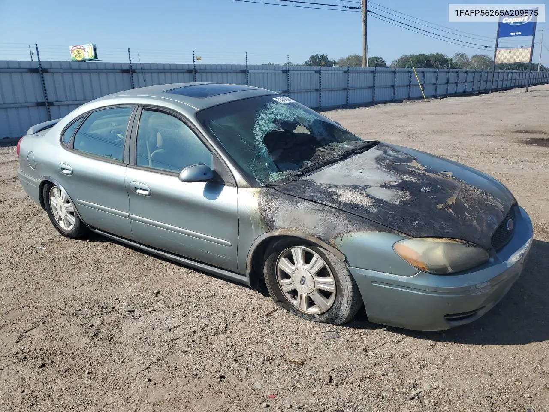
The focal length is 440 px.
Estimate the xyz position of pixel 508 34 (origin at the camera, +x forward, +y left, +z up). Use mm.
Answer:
(36969, -19755, 14405)

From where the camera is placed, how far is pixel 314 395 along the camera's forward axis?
7.95 ft

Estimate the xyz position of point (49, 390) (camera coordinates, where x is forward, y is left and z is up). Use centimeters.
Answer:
(257, 132, -108)

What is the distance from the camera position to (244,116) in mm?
3727

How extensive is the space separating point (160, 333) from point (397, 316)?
163 centimetres

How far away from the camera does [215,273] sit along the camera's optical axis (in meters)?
3.53

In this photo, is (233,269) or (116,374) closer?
(116,374)

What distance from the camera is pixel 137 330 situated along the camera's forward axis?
3.14 metres

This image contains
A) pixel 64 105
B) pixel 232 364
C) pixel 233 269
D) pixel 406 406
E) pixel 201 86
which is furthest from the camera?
pixel 64 105

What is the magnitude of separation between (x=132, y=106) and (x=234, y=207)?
1.57 metres

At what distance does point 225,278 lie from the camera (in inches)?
138

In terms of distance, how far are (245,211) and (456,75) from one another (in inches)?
1850

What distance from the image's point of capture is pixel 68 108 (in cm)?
1537

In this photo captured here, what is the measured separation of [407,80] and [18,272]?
35.1 meters

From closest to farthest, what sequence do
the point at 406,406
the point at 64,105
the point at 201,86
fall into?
the point at 406,406 < the point at 201,86 < the point at 64,105

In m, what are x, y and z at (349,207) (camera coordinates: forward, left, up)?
(2.82, -0.48, -0.01)

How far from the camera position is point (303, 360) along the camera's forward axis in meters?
2.71

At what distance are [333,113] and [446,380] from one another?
21336 millimetres

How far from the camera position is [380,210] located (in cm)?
279

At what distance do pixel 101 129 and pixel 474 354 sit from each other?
3.68 metres

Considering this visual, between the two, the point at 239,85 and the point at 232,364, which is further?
the point at 239,85

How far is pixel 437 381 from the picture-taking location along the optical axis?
2.47 m

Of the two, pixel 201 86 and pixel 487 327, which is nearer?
pixel 487 327
